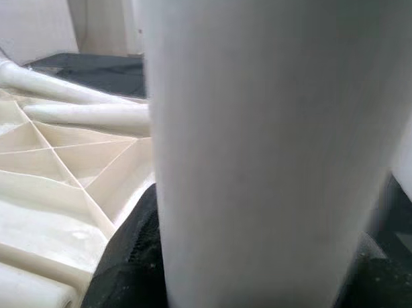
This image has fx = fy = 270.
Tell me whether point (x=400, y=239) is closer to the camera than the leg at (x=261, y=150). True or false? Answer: false
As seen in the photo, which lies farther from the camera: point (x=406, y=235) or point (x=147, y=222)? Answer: point (x=406, y=235)
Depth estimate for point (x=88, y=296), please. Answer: 5.5 centimetres
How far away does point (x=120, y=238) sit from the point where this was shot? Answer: 6.2 centimetres
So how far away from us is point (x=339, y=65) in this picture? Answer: 4.1 centimetres
